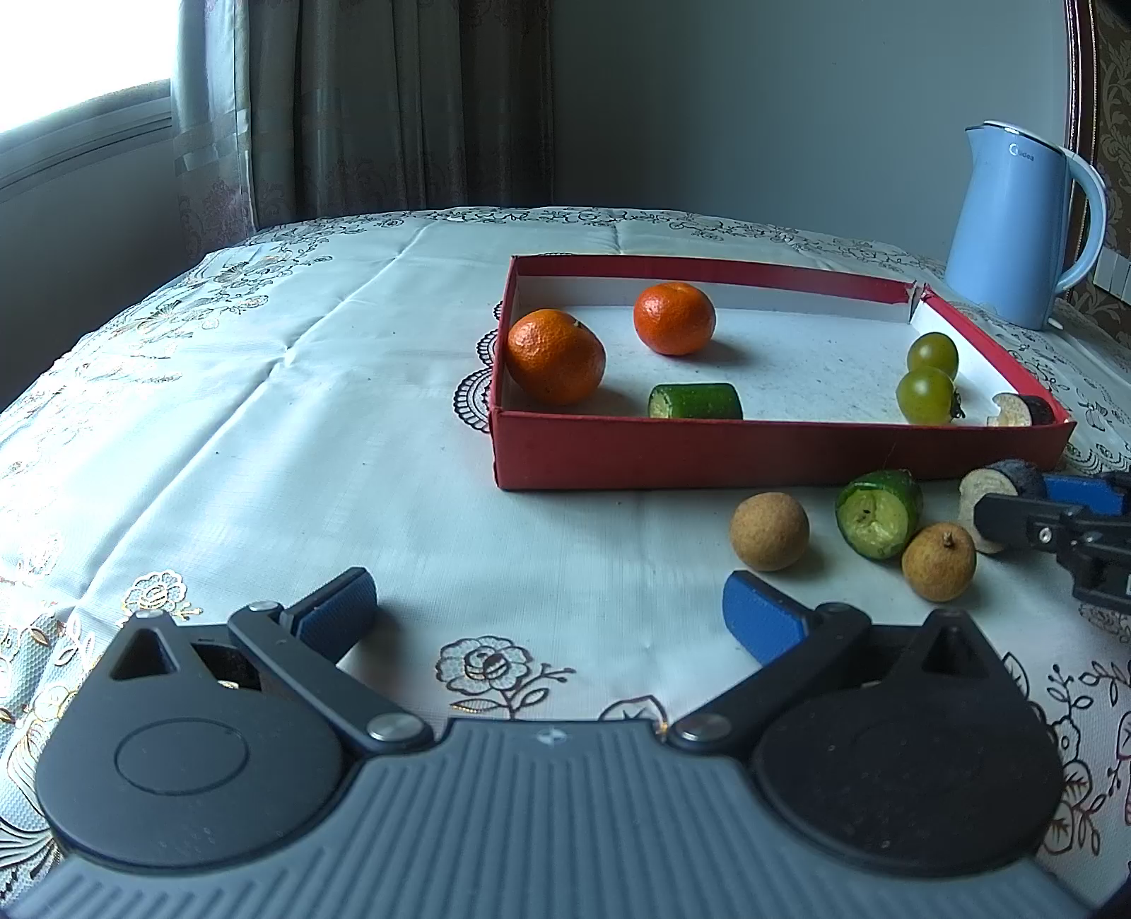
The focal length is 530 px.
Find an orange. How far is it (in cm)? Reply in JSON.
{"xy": [555, 358], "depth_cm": 21.6}
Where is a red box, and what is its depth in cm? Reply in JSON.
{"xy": [811, 346], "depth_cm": 30.1}
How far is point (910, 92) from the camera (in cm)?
76.6
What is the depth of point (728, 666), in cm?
13.2
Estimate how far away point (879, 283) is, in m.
0.331
